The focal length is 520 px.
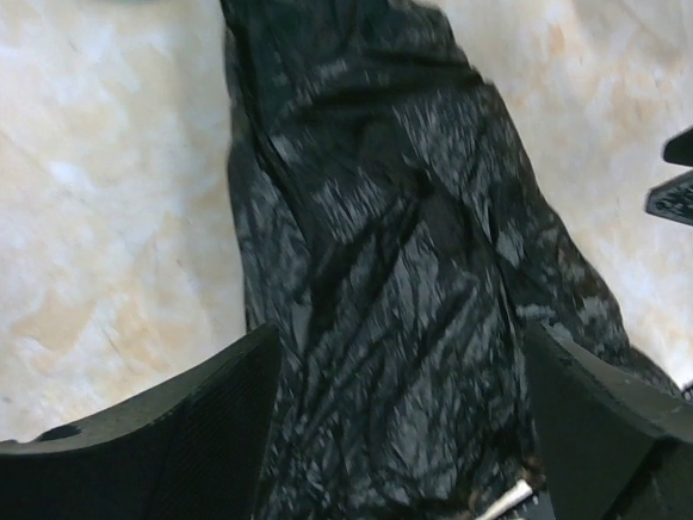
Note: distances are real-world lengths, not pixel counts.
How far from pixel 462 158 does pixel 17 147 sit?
23.4 cm

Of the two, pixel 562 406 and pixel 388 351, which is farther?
pixel 388 351

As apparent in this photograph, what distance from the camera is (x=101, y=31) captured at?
0.287m

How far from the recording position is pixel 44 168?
28.5cm

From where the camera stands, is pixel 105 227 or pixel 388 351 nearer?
pixel 388 351

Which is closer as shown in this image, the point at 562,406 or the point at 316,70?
the point at 562,406

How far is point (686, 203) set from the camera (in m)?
0.226

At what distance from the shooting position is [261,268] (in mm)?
252

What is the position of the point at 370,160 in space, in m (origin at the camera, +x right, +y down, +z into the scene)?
(0.013, -0.052, 0.269)

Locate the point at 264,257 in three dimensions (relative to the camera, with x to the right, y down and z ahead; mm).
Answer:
(-38, -1, 252)

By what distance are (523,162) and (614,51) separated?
4.91 inches

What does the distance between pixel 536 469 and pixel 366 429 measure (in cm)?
11.5

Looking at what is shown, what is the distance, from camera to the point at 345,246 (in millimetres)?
254

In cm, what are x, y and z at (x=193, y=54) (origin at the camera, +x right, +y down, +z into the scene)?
(-8.3, -11.4, 29.6)

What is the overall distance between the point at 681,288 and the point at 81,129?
1.346 feet

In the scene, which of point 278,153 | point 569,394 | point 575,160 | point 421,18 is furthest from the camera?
point 575,160

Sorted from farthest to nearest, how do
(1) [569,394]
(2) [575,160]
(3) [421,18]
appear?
(2) [575,160] → (3) [421,18] → (1) [569,394]

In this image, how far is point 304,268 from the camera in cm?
25.0

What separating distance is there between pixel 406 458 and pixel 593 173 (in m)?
0.232

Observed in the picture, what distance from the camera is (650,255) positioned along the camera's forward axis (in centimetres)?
35.8

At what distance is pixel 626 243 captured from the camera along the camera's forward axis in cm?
35.4

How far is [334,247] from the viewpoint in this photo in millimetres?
251

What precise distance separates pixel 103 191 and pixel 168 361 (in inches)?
3.90
